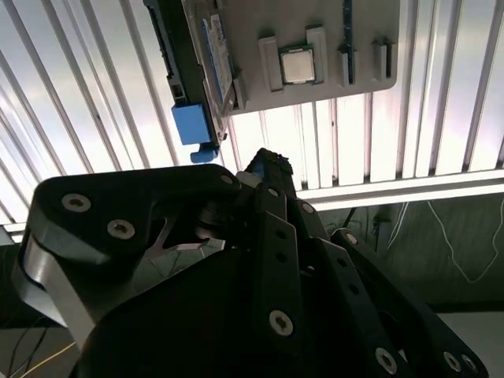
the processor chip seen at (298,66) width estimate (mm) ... 31
